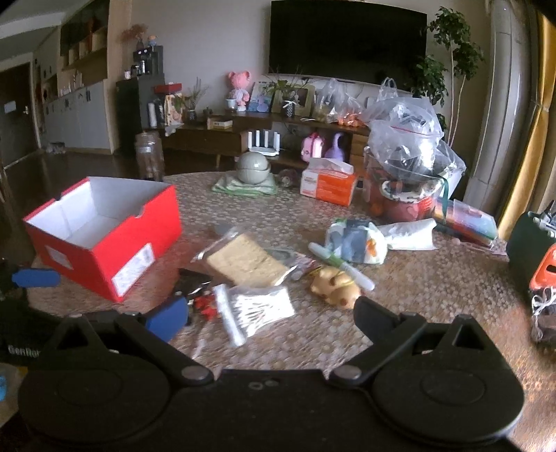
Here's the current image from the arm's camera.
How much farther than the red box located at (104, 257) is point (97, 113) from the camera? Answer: The gap is 211.6 centimeters.
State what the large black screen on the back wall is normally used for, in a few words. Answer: Watching shows and videos
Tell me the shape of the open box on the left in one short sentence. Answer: It is rectangular.
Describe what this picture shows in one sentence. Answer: A black gripper reaches over a speckled surface holding an open box, several packaged items and a small plush toy, with a living room in the background.
